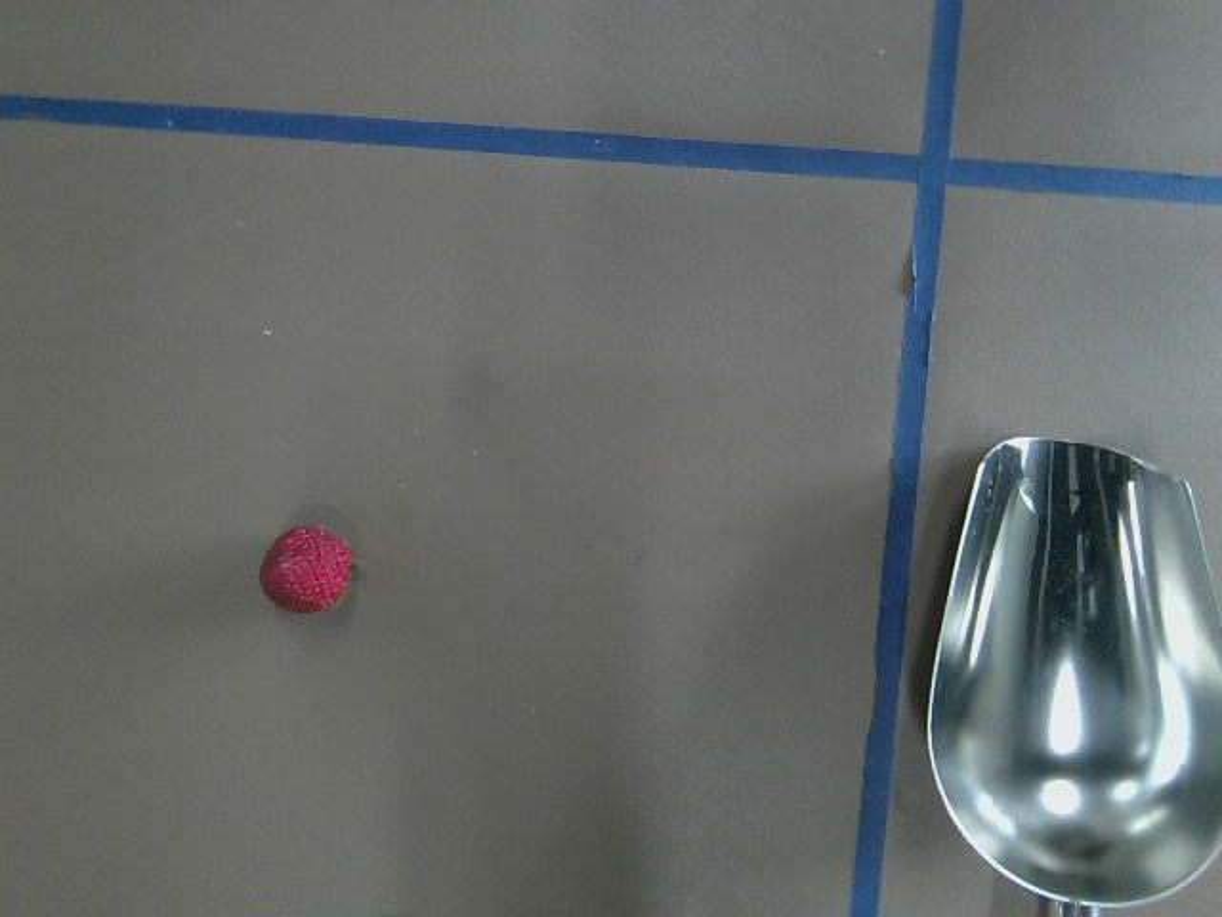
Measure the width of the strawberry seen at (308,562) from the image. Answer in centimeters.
That'd be about 3.0 centimeters.
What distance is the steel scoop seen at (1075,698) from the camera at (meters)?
That's 0.297 meters.
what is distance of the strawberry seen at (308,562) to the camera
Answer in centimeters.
Estimated at 30.6 centimeters.
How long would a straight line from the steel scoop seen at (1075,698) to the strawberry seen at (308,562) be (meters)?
About 0.265 meters.
